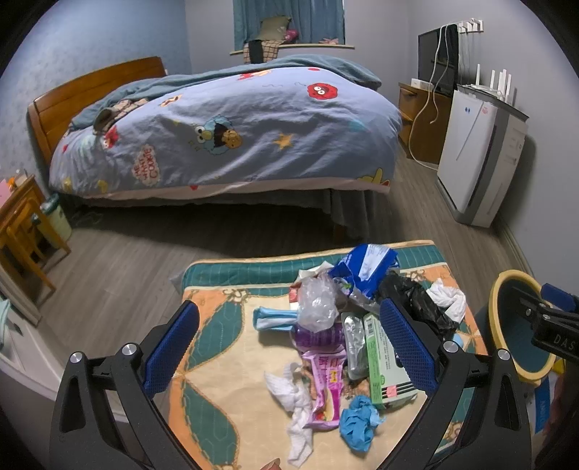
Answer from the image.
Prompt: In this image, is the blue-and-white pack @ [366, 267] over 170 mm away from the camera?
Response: yes

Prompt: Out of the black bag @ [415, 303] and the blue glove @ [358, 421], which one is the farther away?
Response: black bag

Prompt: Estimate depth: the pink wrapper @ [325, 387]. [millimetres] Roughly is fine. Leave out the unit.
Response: 239

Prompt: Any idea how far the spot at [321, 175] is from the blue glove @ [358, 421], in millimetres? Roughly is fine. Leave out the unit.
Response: 483

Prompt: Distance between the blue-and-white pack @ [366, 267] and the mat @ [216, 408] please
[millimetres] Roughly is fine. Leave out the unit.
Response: 295

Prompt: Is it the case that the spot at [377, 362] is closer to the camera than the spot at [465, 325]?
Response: yes

